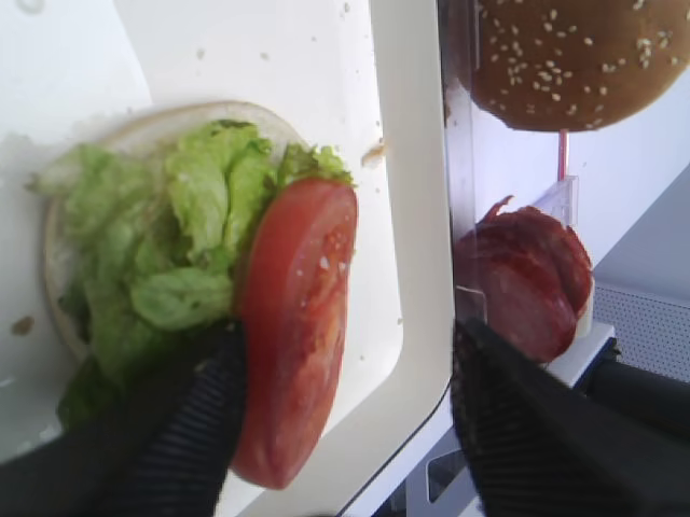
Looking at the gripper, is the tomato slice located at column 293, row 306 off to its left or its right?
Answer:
left
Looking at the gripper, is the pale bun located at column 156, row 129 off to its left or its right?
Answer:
left
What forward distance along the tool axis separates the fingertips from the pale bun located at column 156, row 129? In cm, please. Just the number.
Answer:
2.9
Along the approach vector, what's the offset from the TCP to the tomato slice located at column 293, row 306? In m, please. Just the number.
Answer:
0.016
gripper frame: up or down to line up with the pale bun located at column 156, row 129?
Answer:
up
